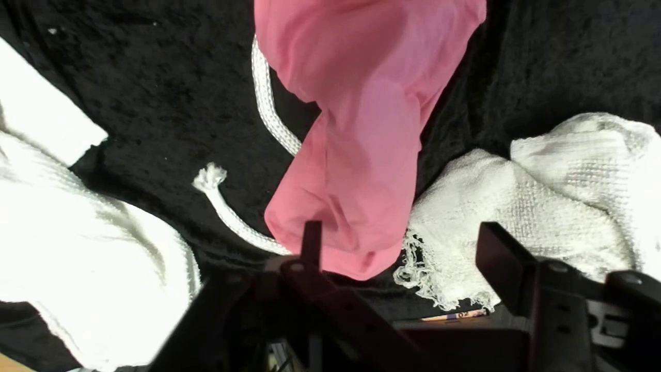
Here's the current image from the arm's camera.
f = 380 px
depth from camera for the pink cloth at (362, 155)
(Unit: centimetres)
23.6 centimetres
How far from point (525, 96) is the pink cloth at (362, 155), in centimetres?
18.1 centimetres
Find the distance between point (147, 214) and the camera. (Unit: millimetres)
338 millimetres
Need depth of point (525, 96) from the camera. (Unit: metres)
0.325 metres
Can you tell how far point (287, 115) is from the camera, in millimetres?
316 millimetres
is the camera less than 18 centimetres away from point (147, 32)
no
